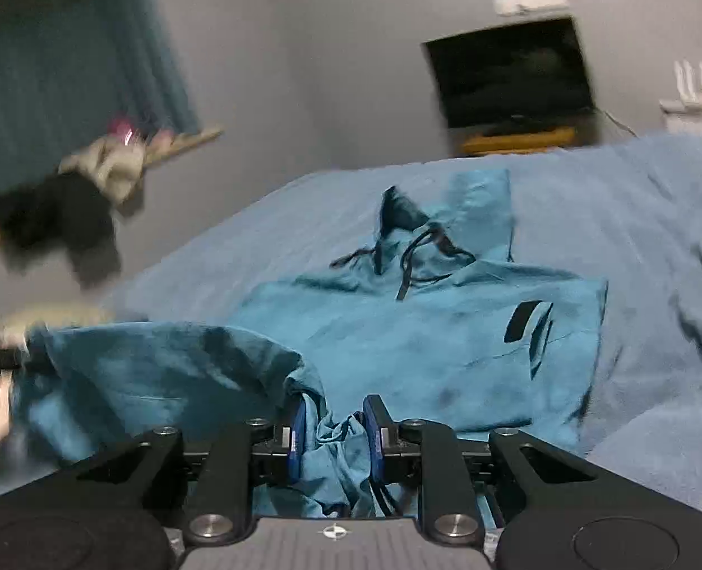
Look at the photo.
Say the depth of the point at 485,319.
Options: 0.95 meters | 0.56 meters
0.56 meters
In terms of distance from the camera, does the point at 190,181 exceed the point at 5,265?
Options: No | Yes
Yes
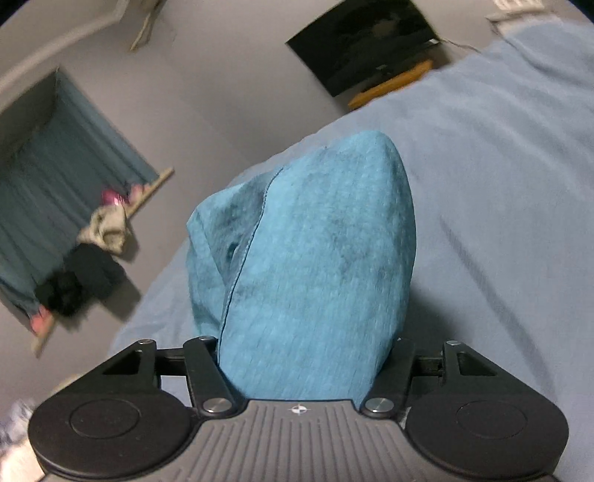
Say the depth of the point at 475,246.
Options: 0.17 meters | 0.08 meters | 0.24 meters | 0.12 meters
0.24 meters
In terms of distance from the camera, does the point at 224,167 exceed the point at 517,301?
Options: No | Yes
Yes
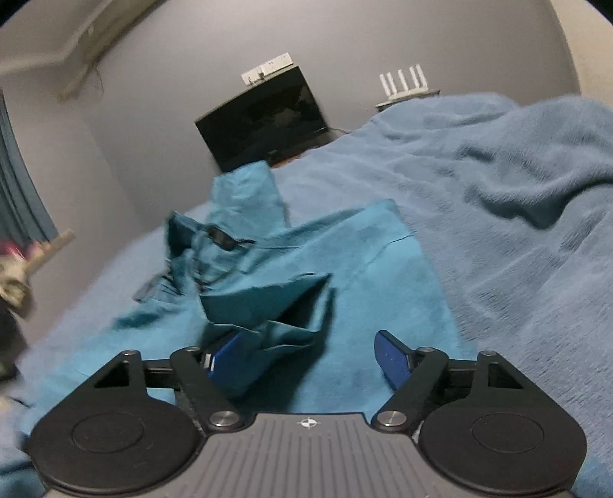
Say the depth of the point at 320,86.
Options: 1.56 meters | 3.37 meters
1.56 meters
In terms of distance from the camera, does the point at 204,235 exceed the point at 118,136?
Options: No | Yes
No
